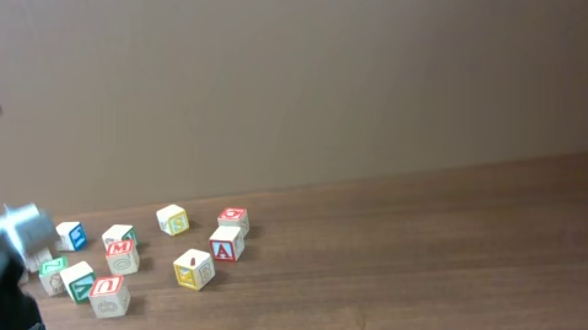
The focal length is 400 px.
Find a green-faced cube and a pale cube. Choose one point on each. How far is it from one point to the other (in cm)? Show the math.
Green-faced cube: pixel (77, 275), depth ≈ 43.2 cm
Pale cube: pixel (194, 271), depth ≈ 41.4 cm
Difference across the image ≈ 12.9 cm
Depth difference = 43.2 − 41.4 = 1.8 cm
Total distance = √(difference across the image² + depth difference²) = √(12.9² + 1.8²) = 13.0 cm
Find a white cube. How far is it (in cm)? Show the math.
Location: (111, 297)
Edge pixels: (90, 300), (130, 293)
Apparent size = √((130 − 90)² + (300 − 293)²) = 41 px
Actual size ≈ 3.9 cm
Depth = focal length × actual size ÷ apparent size = 400 × 3.9 ÷ 41 = 38.0 cm
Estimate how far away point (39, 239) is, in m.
0.246
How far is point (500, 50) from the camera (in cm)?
52.7
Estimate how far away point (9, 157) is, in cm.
63.0
